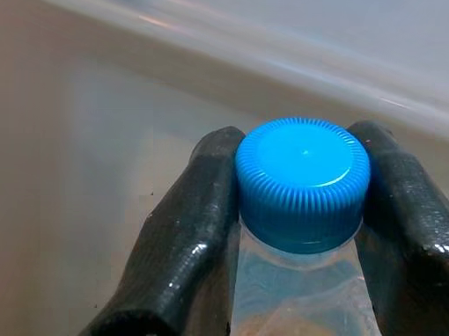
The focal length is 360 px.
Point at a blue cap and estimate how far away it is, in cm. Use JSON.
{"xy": [302, 166], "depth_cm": 7.5}
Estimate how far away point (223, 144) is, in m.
0.08
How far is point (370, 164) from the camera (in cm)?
7.8
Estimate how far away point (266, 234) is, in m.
0.07
